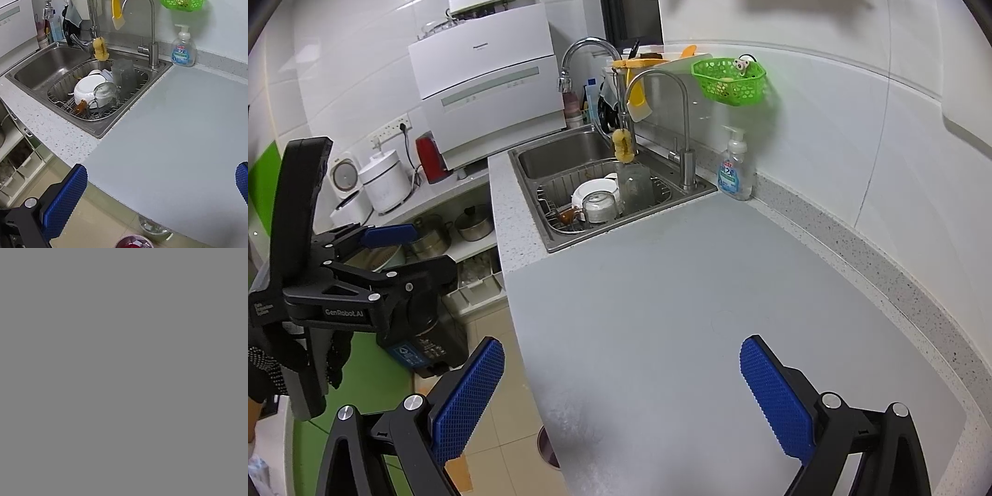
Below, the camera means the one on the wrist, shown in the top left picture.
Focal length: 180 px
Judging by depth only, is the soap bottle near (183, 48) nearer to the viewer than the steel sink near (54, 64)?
Yes

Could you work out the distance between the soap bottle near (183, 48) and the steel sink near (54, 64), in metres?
0.756 m

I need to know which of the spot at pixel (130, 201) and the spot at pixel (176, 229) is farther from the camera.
The spot at pixel (130, 201)

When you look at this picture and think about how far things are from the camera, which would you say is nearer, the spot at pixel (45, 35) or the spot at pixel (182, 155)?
The spot at pixel (182, 155)

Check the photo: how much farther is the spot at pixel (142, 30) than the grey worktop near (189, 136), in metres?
0.272 m

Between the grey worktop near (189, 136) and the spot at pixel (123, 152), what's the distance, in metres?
0.152 m

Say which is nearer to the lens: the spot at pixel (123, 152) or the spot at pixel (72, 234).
The spot at pixel (123, 152)

